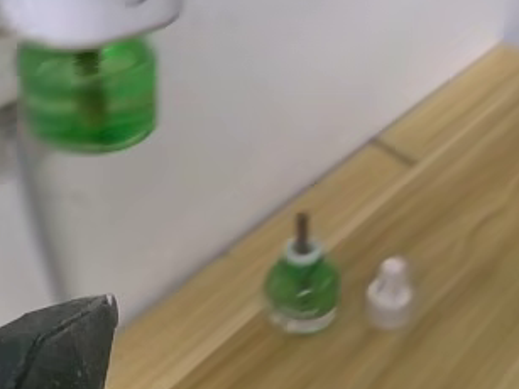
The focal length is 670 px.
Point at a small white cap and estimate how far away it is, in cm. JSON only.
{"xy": [386, 293], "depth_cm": 38.4}
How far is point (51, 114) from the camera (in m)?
0.203
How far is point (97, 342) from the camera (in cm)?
9.4
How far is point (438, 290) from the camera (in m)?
0.417
